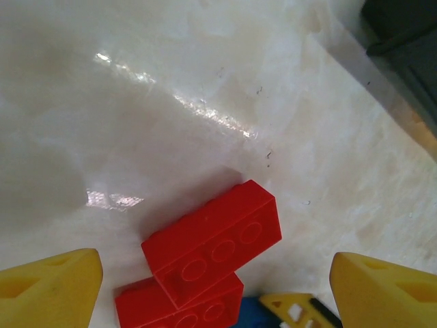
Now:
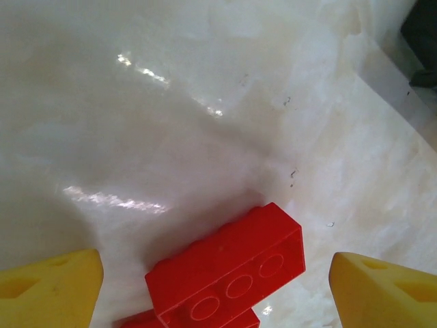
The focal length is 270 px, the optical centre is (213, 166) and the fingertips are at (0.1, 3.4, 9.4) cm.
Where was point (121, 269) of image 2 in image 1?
[120, 239]
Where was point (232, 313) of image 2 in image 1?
[218, 276]
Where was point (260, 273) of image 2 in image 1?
[241, 239]
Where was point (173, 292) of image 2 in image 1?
[166, 255]
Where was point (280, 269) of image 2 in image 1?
[259, 236]
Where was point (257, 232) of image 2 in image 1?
[237, 204]
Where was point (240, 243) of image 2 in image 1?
[223, 213]
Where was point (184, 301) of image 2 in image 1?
[175, 260]
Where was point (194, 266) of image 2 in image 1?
[184, 233]
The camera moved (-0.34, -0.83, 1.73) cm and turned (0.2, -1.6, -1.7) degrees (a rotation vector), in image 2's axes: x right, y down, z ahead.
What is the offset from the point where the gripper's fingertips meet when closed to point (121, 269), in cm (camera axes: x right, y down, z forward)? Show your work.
Same point in image 1: (120, 239)
Lens distortion: small
Without the rotation = (120, 239) rotated by (-0.2, 1.6, 1.7) degrees = (126, 237)
Disparity in y = 237 - 269 = -32 px
Pixels from centre = 237 - 166 = 71 px
Depth = (focal length * move down - pixels from centre * move ahead) / disparity = (270 * (-0.83) - 71 * 1.73) / (-32) = (-224.1 - 122.83) / (-32) = -346.93 / (-32) = 10.8 cm
Right of the camera = (x - centre x) * depth / focal length = (121 - 213) * 10.8 / 270 = -3.7 cm
Down from the camera = (y - centre y) * depth / focal length = (269 - 166) * 10.8 / 270 = 4.1 cm
From the fingertips = (right, down, depth) - fingertips = (-3.7, 4.1, 10.8) - (0.1, 3.4, 9.4) = (-3.8, 0.7, 1.4) cm
Would closing now pinch that exact spot? maybe
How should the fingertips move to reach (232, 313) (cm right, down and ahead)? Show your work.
Same point in image 1: (218, 276)
Lens distortion: small
Without the rotation = (218, 276) rotated by (-0.2, 1.6, 1.7) degrees = (222, 277)
Disparity in y = 277 - 313 = -36 px
Pixels from centre = 277 - 166 = 111 px
Depth = (focal length * move down - pixels from centre * move ahead) / disparity = (270 * (-0.83) - 111 * 1.73) / (-36) = (-224.1 - 192.03) / (-36) = -416.13 / (-36) = 11.6 cm
Right of the camera = (x - centre x) * depth / focal length = (232 - 213) * 11.6 / 270 = 0.8 cm
Down from the camera = (y - centre y) * depth / focal length = (313 - 166) * 11.6 / 270 = 6.3 cm
From the fingertips = (right, down, depth) - fingertips = (0.8, 6.3, 11.6) - (0.1, 3.4, 9.4) = (0.7, 2.9, 2.2) cm
Would closing now pinch that exact spot? no
